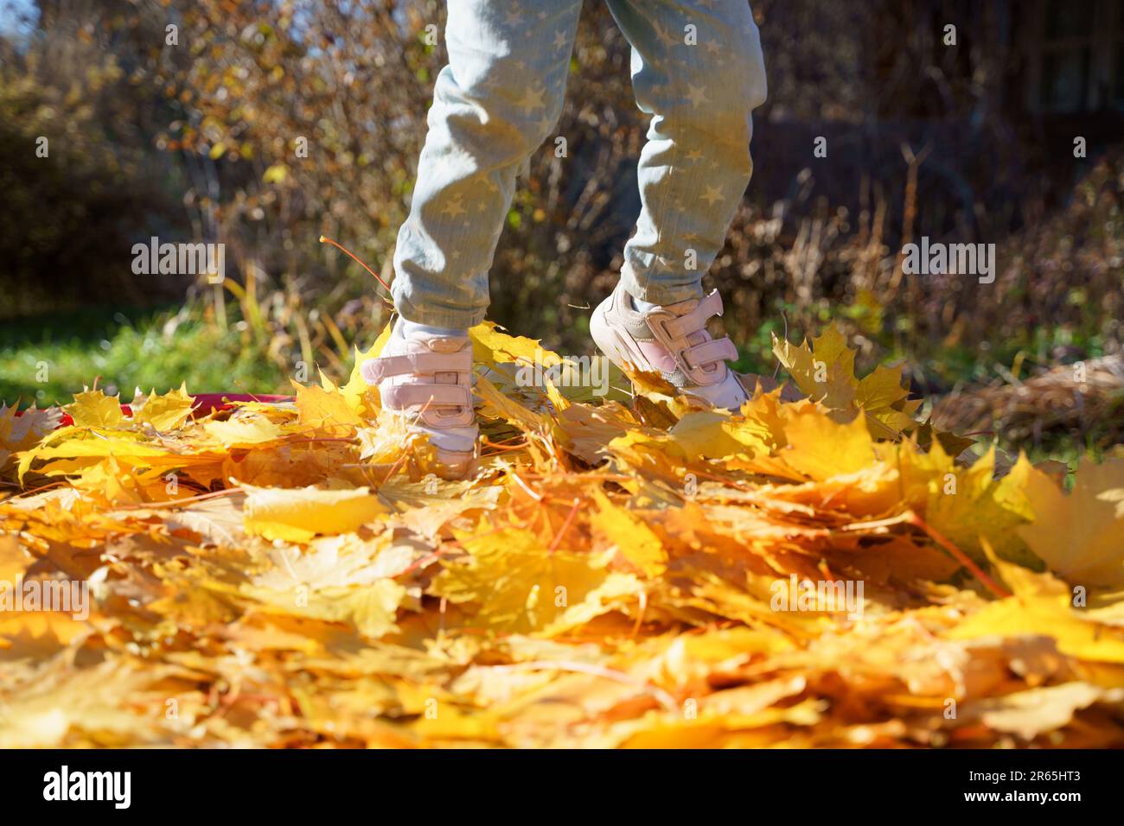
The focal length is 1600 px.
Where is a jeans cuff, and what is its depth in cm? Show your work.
Pixel: (438, 316)
Edges: (394, 308), (482, 320)
Size in pixels = √((482 - 394)² + (320 - 308)²) = 89 px
Actual size ≈ 8.9 cm
Depth = focal length · actual size / size in pixels = 1600 · 8.9 / 89 = 160.0 cm
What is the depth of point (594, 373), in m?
1.786
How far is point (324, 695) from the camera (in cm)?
115.1
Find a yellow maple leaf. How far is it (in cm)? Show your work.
Pixel: (532, 583)
Edges: (439, 575), (637, 594)
Size in pixels = √((637 - 439)² + (594 - 575)²) = 199 px
Actual size ≈ 15.5 cm
Depth = focal length · actual size / size in pixels = 1600 · 15.5 / 199 = 124.6 cm
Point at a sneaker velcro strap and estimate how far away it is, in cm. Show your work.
Pixel: (415, 365)
Edges: (360, 370), (471, 358)
Size in pixels = √((471 - 360)² + (370 - 358)²) = 112 px
Actual size ≈ 11.1 cm
Depth = focal length · actual size / size in pixels = 1600 · 11.1 / 112 = 158.6 cm
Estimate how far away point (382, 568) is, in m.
1.281
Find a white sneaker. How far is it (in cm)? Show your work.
Pixel: (670, 345)
Edges: (597, 308), (749, 393)
Size in pixels = √((749 - 597)² + (393 - 308)²) = 174 px
Actual size ≈ 18.4 cm
Depth = focal length · actual size / size in pixels = 1600 · 18.4 / 174 = 169.2 cm
